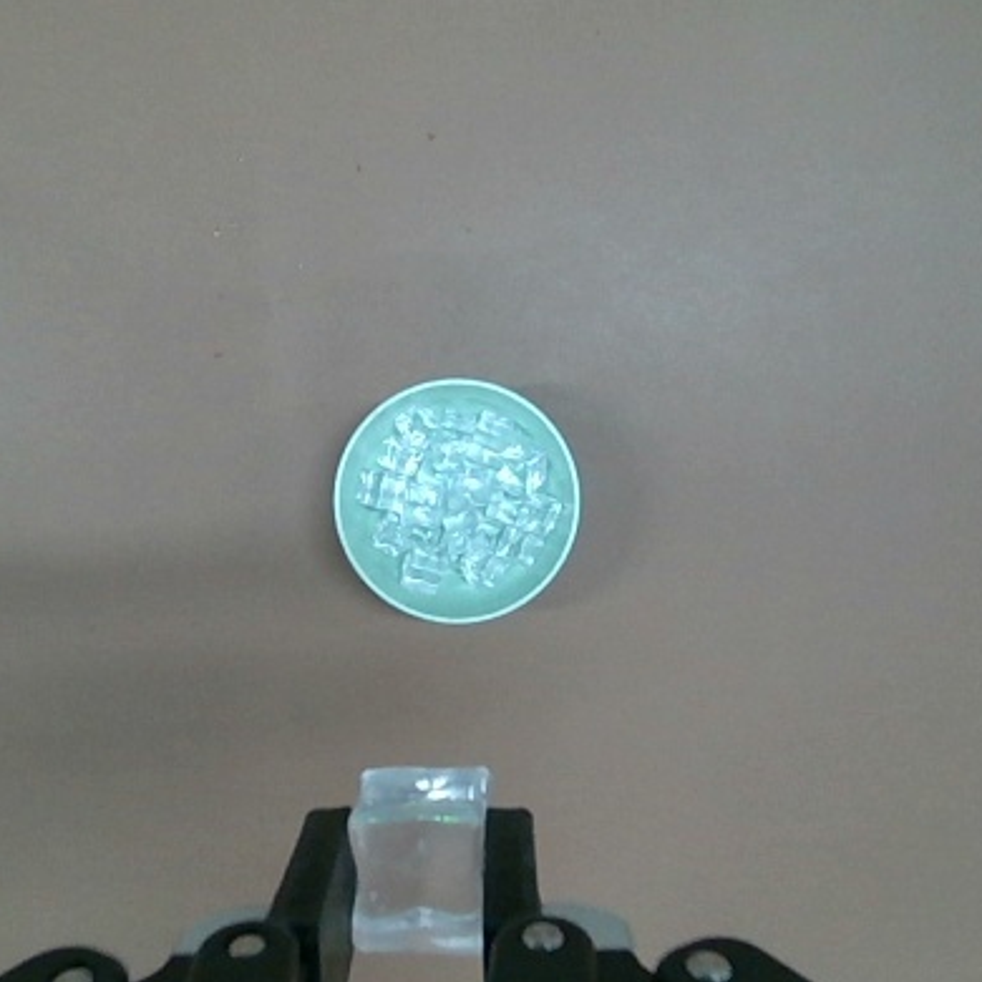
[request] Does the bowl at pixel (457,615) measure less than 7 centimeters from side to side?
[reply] No.
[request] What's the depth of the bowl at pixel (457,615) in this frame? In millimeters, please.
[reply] 549 millimeters.
